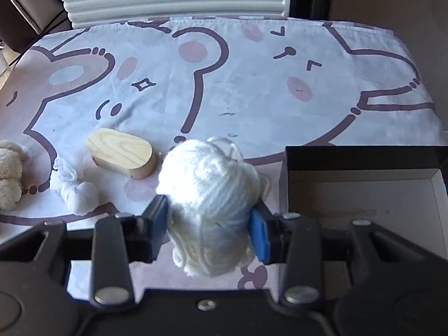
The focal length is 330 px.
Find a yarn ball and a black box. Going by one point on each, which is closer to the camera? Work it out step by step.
Yarn ball: at (210, 191), depth ≈ 11.8 cm
Black box: at (369, 164), depth ≈ 30.1 cm
Compare the depths: 11.8 < 30.1
Closer to the camera: yarn ball
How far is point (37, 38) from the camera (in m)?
0.58
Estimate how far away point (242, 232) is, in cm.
12.0
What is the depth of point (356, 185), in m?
0.32
